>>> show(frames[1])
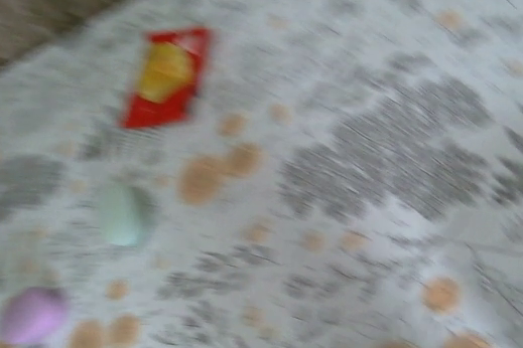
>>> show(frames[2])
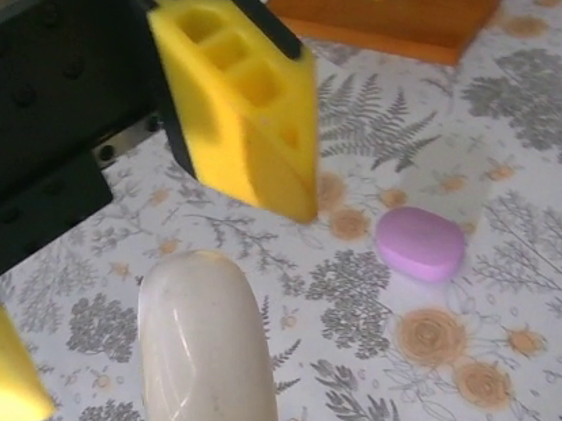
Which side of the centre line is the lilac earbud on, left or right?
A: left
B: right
B

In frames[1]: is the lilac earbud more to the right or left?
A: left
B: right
A

